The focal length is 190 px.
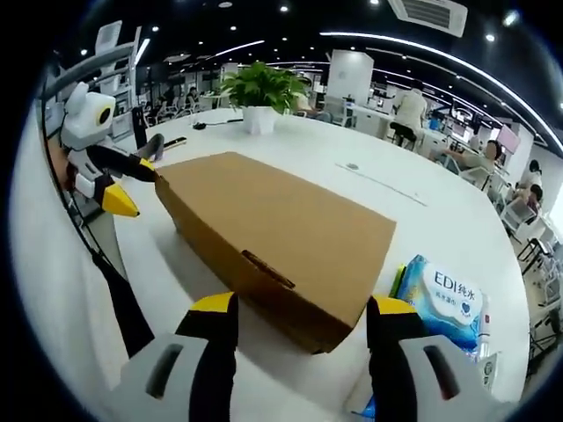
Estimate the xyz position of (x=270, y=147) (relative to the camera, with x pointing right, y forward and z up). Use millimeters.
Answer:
(-87, 604, 232)

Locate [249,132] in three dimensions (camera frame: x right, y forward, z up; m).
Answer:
(-0.204, 0.740, 0.362)

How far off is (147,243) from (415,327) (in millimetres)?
360

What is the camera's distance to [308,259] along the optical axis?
0.121 meters

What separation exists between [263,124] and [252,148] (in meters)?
0.193

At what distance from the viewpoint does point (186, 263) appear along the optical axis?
0.228 metres

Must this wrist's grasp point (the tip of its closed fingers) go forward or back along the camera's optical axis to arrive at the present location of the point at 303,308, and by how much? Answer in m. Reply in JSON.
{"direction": "back", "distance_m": 0.031}

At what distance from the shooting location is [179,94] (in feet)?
13.762

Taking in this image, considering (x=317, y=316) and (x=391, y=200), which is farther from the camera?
(x=391, y=200)

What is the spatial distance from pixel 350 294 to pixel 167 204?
0.229 meters

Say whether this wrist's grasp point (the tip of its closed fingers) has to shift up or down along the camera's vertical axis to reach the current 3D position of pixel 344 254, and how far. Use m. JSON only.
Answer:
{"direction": "up", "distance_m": 0.026}

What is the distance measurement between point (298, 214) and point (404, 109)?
104.89 inches

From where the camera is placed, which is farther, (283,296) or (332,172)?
(332,172)

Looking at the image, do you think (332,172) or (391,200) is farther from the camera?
(332,172)

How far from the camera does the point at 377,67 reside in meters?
4.083

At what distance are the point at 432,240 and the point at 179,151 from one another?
0.812m

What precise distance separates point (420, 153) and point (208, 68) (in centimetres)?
673.8

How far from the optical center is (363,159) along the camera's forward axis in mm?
598

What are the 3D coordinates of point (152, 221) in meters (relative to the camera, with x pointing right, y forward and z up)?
(-0.279, 0.282, -0.012)

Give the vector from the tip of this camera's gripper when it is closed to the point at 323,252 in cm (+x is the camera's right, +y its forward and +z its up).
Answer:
(0.8, 0.1, 2.8)

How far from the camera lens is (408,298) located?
0.164m

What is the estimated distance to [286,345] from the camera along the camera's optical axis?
0.163 m

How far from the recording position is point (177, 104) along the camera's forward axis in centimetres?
401.8

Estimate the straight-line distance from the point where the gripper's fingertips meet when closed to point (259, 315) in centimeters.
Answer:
10.1

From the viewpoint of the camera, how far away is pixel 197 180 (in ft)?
0.643

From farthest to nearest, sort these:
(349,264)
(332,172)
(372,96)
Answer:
(372,96)
(332,172)
(349,264)

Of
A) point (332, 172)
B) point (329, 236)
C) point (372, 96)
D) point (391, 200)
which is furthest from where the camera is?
point (372, 96)
